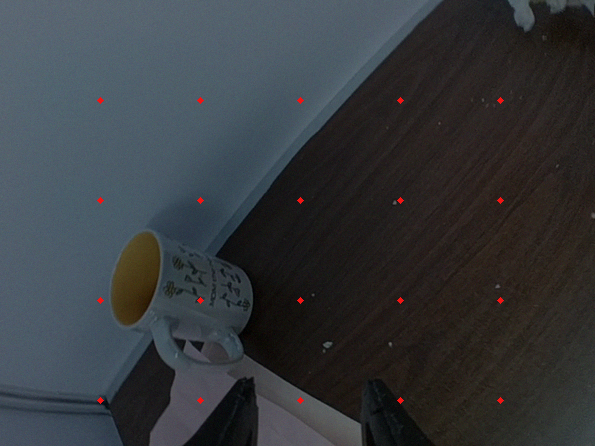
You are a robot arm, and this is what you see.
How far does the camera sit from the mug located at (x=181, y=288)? 9.0 in
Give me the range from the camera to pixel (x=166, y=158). 11.4 in
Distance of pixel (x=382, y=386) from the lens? 3.3 in
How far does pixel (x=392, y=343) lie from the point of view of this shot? 9.0 in
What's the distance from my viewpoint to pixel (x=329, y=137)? 13.4 in
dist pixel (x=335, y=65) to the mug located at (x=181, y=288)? 11.8 in
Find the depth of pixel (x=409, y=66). 12.6 in
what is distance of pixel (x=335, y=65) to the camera 13.4 in
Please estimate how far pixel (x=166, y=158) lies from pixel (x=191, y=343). 7.9 in
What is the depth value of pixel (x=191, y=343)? 12.5 in
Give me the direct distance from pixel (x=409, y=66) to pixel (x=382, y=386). 13.9 in
